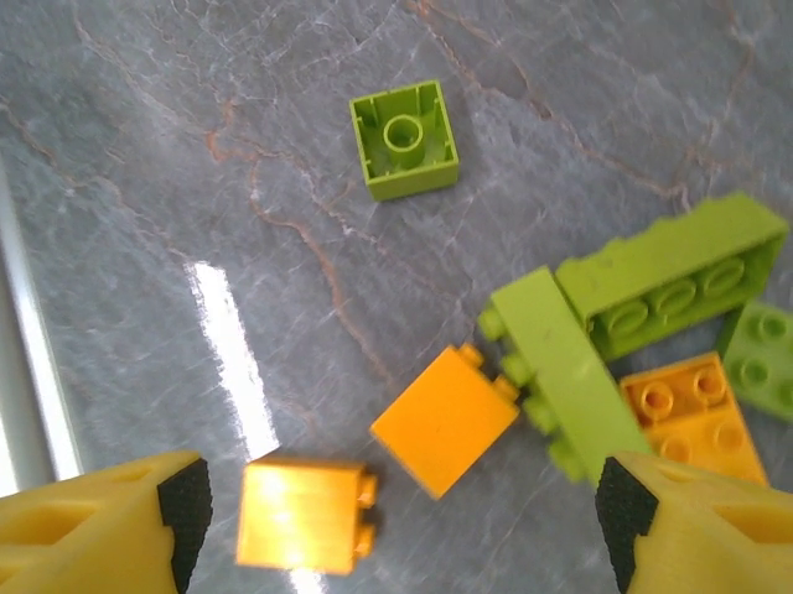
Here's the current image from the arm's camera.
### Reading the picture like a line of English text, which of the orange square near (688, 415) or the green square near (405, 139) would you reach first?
the green square

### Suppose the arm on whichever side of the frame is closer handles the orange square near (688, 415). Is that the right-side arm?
yes

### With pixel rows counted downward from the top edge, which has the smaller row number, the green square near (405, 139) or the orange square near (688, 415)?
the green square

